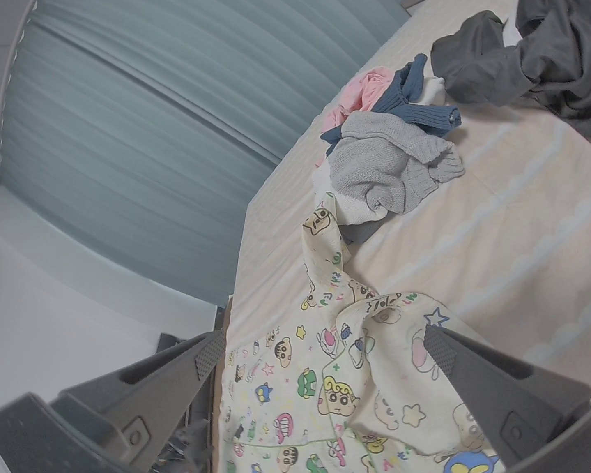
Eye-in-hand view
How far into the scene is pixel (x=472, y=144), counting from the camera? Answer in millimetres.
220
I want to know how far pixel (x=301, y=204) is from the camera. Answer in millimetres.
610
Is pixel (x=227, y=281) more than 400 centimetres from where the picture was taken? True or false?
false
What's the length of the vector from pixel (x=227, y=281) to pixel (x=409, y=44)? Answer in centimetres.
212.0
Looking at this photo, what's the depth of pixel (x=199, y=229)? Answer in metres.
1.628
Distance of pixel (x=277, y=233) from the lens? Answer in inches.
26.1
